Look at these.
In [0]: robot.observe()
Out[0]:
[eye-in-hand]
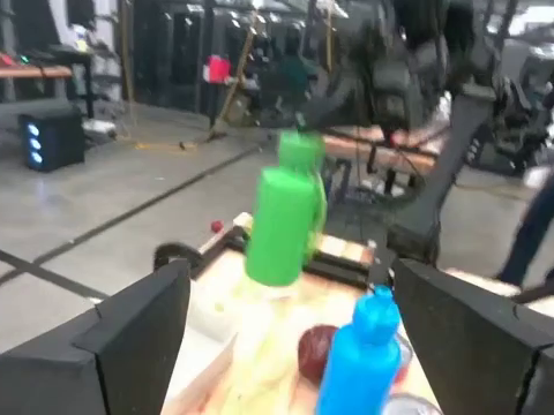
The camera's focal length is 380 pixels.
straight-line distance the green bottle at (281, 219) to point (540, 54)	4.53 m
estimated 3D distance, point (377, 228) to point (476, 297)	2.93 m
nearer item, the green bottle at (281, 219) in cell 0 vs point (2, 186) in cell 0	The green bottle at (281, 219) in cell 0
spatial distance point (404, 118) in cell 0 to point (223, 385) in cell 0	0.39 m
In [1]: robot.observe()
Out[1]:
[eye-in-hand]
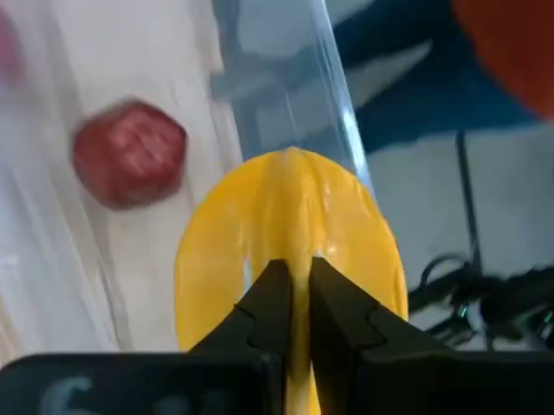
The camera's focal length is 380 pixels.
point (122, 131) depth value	0.24 m
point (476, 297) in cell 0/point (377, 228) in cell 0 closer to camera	Point (476, 297) in cell 0
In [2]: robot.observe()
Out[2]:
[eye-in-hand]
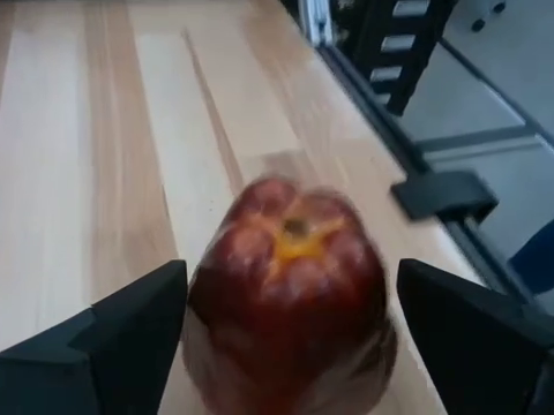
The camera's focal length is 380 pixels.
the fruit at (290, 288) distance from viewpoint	0.09 m
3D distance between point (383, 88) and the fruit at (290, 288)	0.50 m
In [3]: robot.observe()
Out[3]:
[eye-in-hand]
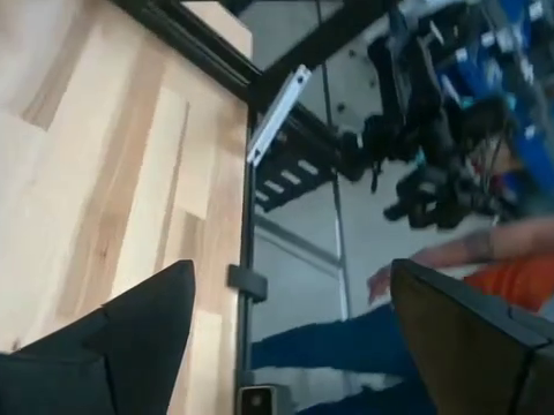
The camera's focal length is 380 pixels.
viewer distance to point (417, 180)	0.55 m
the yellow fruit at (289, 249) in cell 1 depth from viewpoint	0.11 m
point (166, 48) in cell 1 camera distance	0.33 m
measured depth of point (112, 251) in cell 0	2.30 m
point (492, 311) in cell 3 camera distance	0.07 m
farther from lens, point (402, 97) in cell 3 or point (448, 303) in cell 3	Point (402, 97) in cell 3
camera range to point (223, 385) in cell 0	0.48 m
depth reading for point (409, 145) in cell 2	0.25 m
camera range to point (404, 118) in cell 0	0.40 m
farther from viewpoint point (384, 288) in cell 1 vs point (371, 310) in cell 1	Point (384, 288) in cell 1
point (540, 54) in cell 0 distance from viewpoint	3.79 m
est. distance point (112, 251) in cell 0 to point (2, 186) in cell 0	1.39 m
